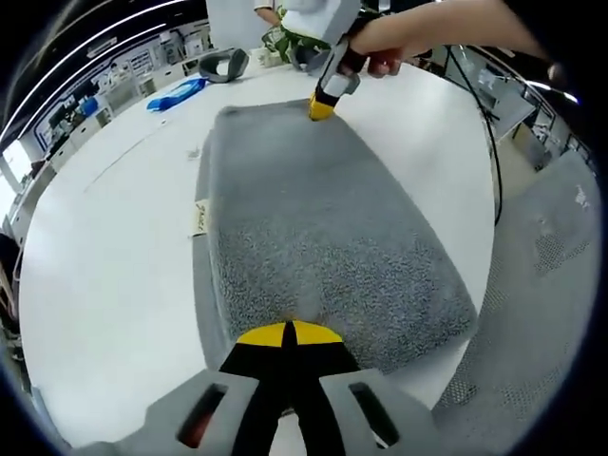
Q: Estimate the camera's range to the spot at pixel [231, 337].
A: 10.8 centimetres
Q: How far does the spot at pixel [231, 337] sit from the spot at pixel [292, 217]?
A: 9.7 centimetres
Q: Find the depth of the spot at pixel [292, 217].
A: 15.3 centimetres
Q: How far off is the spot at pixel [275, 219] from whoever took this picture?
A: 15.2 centimetres
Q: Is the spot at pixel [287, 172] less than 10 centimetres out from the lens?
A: No
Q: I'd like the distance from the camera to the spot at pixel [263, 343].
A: 8.2 centimetres
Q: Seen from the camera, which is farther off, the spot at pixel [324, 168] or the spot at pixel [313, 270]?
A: The spot at pixel [324, 168]
